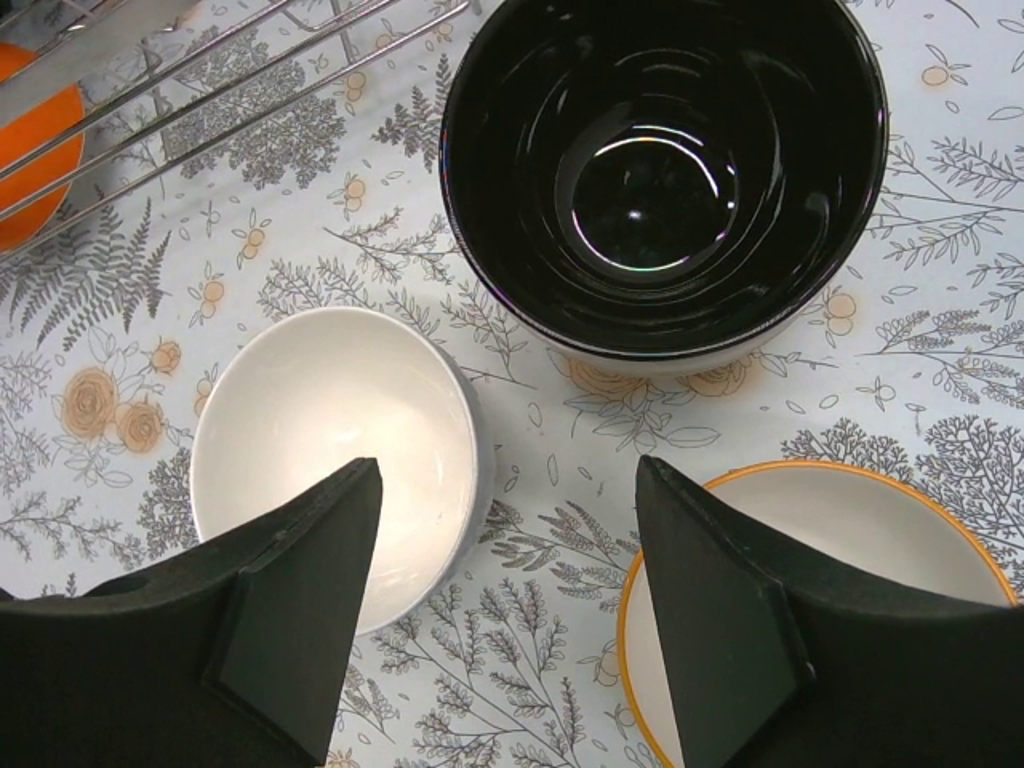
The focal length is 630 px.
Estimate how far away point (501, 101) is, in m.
0.180
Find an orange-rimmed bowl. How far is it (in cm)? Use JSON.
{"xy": [852, 512], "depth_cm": 19.6}
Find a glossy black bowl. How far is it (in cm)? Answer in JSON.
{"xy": [663, 167], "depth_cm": 20.1}
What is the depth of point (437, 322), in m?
0.289
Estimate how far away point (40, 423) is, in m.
0.353
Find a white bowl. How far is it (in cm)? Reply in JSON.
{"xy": [340, 384], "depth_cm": 26.8}
